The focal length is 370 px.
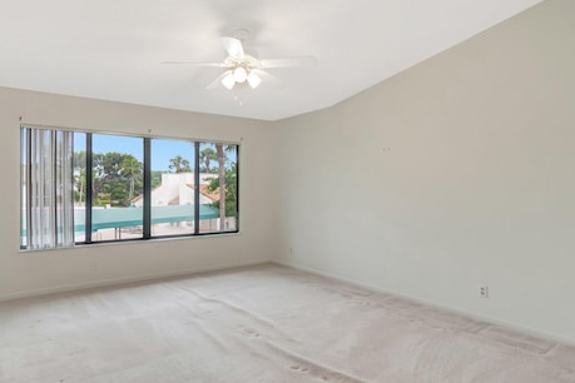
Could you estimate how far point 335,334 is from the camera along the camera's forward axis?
3381mm

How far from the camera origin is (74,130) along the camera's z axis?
177 inches

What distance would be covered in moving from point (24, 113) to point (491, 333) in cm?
539

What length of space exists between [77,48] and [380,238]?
12.9 feet

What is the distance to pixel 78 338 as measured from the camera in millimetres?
3104

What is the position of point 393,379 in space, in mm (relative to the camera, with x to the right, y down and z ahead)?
(725, 1300, 2633)

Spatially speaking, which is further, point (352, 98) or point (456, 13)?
point (352, 98)

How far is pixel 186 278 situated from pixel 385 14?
4.00 meters

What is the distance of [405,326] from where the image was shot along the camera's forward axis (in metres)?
3.66

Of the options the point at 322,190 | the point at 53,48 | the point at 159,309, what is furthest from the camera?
the point at 322,190

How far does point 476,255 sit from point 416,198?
87 cm

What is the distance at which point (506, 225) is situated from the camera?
373 centimetres

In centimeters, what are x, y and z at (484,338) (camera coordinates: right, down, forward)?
(171, 129, 341)

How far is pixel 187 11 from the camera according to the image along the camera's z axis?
9.62 ft

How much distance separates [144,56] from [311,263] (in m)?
3.72

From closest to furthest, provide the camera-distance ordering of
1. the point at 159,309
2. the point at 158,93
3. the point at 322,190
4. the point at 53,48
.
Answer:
the point at 53,48 < the point at 159,309 < the point at 158,93 < the point at 322,190

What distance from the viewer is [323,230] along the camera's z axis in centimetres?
558

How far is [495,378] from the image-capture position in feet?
8.91

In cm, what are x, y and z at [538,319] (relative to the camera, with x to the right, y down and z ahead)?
(223, 115, 353)

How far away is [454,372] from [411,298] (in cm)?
169

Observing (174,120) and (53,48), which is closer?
(53,48)

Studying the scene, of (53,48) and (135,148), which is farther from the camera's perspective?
(135,148)

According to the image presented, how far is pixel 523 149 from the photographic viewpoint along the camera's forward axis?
142 inches
